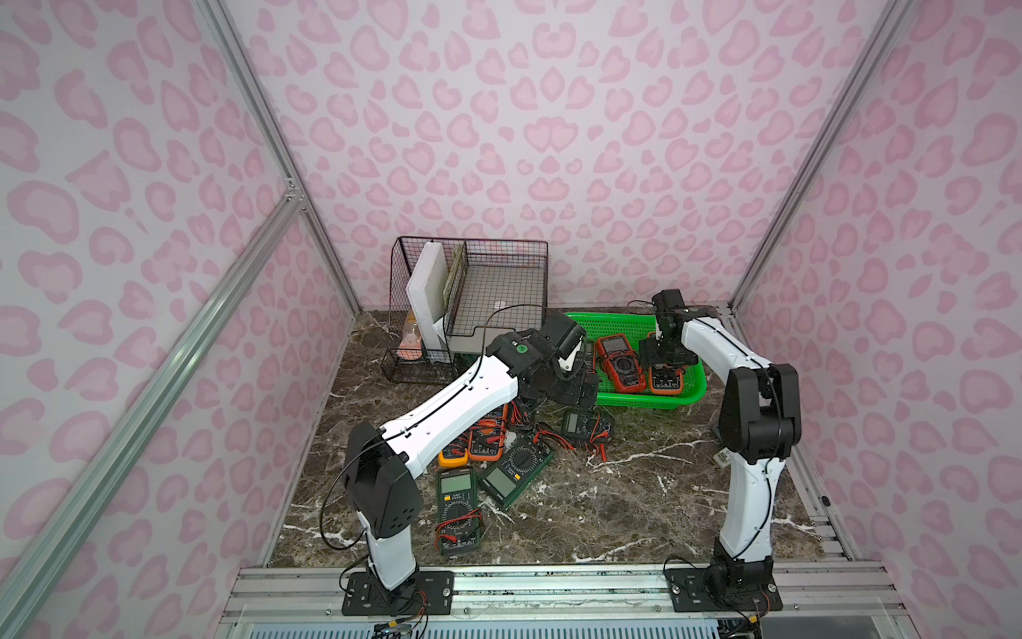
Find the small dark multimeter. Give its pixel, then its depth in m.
(592, 426), 0.920 m
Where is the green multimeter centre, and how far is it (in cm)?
(521, 463), 88.7 cm
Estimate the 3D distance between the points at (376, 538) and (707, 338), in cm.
58.8
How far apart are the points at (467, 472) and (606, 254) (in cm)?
69.2
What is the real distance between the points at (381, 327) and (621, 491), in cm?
81.3
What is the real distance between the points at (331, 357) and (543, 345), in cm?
79.9
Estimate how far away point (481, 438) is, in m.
0.913
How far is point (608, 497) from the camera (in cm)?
86.7
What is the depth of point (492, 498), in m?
0.849
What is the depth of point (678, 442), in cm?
94.7
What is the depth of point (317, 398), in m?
1.078
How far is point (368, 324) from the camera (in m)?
1.205
